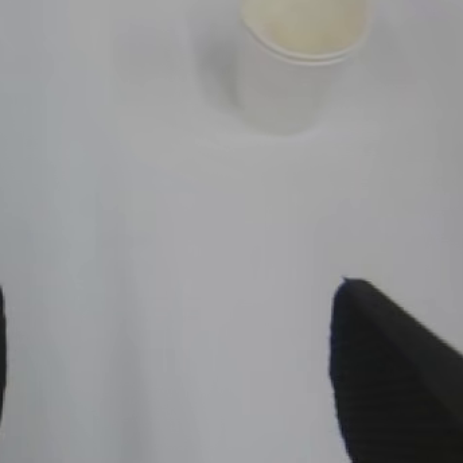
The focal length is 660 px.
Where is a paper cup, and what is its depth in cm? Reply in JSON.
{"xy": [304, 3], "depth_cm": 35.5}
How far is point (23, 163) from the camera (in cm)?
38.8
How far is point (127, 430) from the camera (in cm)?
30.9
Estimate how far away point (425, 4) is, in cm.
45.7
